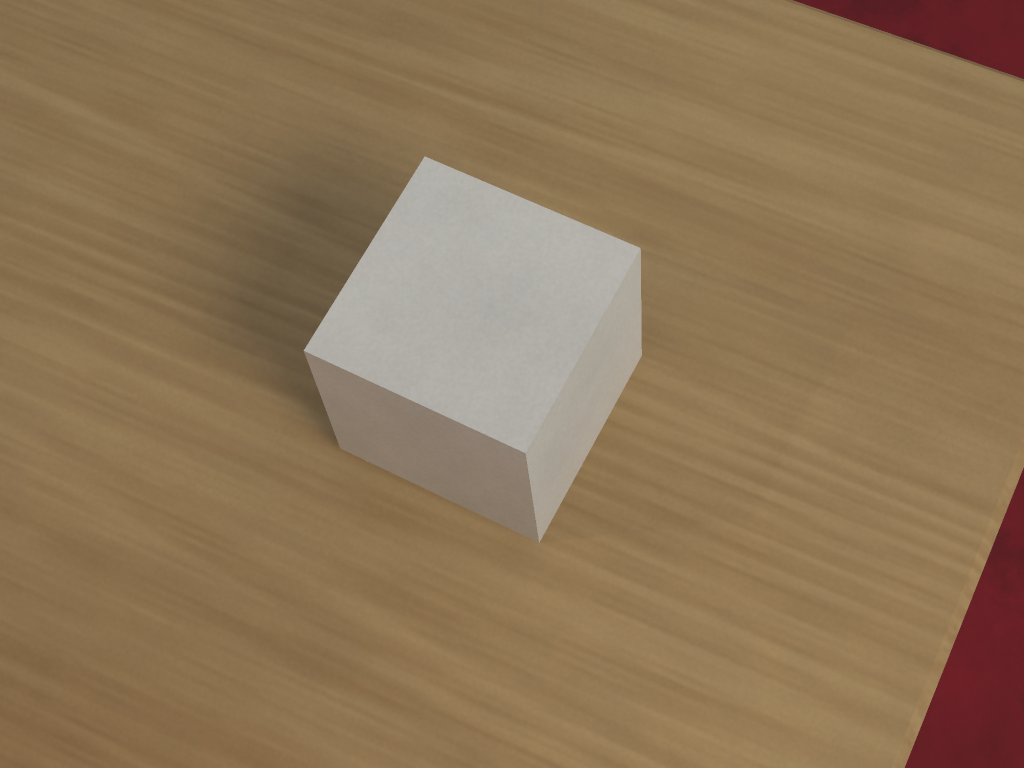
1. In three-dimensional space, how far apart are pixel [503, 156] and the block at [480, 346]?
0.073 meters.
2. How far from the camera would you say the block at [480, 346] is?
0.308 meters.
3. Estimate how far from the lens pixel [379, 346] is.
0.310 meters.
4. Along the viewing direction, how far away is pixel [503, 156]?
0.371 meters.
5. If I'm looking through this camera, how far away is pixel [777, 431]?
0.343 meters.
